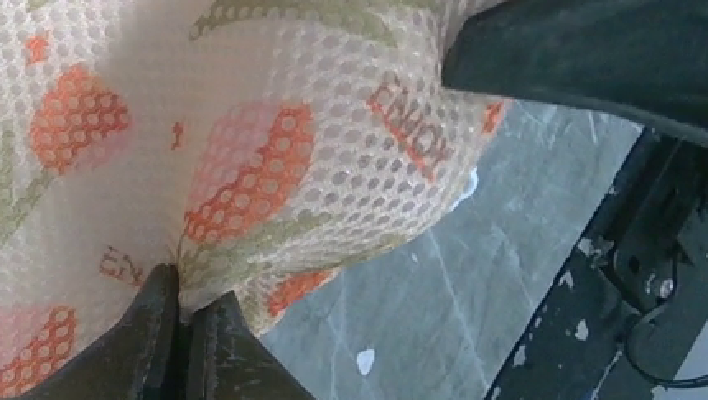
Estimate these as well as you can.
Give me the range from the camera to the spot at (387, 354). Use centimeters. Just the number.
28.4

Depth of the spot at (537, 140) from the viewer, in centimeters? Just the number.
31.5

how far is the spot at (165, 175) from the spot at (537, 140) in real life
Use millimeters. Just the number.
213

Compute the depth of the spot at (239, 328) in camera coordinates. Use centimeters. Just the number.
10.4

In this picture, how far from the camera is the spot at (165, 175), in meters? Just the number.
0.134

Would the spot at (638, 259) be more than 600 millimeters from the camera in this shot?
No.

